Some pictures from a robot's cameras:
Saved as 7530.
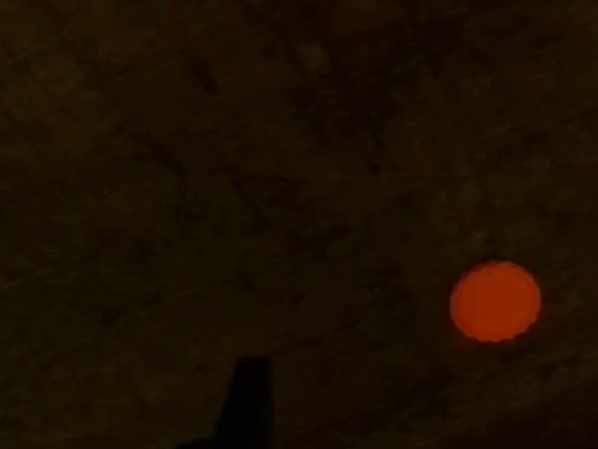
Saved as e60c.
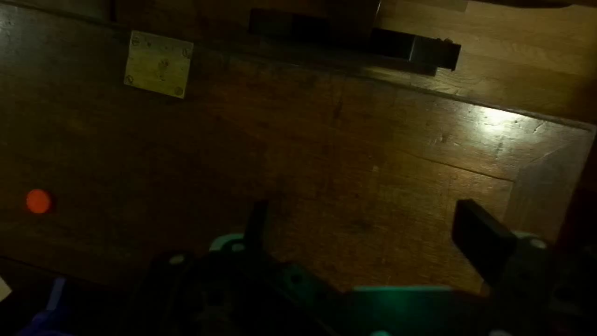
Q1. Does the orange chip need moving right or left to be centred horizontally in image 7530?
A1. Left.

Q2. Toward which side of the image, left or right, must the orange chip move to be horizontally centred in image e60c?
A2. Right.

